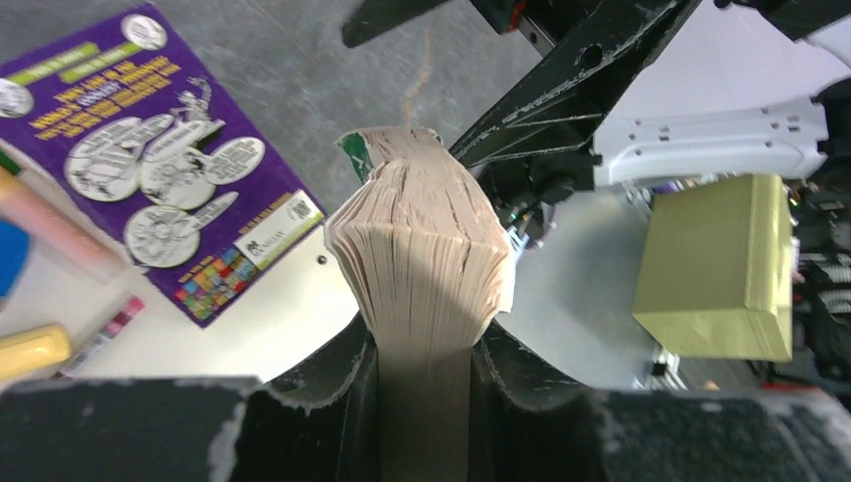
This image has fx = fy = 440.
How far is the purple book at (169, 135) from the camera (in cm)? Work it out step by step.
Physical span ~ 12.5 cm
Edges: (85, 213), (222, 87)
Span in pixels = sqrt((222 - 85)**2 + (213 - 87)**2) = 186 px
Distance = focal length * physical span / span in pixels = 440 * 12.5 / 186 = 29.6 cm
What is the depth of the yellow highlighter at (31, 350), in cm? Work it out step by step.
Physical span ~ 2.3 cm
Edges: (26, 332), (37, 367)
Span in pixels = sqrt((37 - 26)**2 + (367 - 332)**2) = 37 px
Distance = focal length * physical span / span in pixels = 440 * 2.3 / 37 = 27.4 cm
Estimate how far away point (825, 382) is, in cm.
303.4
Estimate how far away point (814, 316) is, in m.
3.183
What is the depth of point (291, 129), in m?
0.412
